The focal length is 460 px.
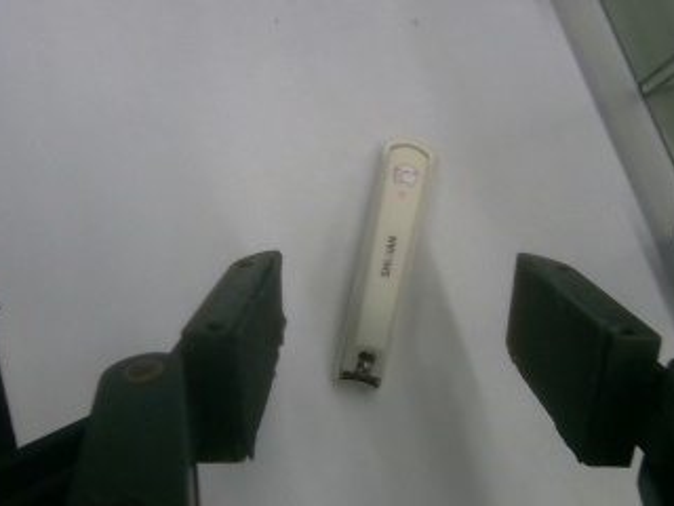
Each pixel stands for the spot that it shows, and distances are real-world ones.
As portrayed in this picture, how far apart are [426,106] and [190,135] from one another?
2.86 inches

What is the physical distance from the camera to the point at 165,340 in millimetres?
131

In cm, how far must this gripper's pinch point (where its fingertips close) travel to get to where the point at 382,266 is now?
1.0

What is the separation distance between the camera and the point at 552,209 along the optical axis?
5.42 inches

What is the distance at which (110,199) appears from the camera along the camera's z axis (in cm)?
13.6

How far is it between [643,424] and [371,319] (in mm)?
64

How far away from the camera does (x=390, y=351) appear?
0.430 ft

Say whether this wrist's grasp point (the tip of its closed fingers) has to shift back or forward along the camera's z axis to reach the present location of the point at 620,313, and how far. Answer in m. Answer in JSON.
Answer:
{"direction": "back", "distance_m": 0.042}

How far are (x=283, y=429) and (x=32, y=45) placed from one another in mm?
137

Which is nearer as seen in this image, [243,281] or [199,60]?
[243,281]

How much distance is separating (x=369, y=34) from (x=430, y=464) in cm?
13.1

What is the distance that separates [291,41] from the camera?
0.473 feet

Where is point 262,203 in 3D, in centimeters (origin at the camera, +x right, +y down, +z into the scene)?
(-2.2, -1.5, 13.6)

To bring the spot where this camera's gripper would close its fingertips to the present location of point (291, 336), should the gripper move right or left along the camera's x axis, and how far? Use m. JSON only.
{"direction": "left", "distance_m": 0.026}

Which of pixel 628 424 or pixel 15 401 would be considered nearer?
pixel 628 424

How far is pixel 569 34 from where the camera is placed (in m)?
0.146

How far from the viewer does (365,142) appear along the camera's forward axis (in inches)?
5.50

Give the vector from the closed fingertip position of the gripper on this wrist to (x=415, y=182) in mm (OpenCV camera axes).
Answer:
(9, -26, 16)

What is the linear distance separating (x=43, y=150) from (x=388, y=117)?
10.3 cm

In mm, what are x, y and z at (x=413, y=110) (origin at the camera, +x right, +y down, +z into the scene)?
(24, -44, 141)

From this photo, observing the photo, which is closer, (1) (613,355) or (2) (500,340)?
(1) (613,355)

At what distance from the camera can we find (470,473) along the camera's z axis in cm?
12.6

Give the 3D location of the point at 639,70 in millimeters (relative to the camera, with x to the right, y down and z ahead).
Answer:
(96, -58, 140)

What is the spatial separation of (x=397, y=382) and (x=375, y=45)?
0.340 ft

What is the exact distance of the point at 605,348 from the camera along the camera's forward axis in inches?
2.58
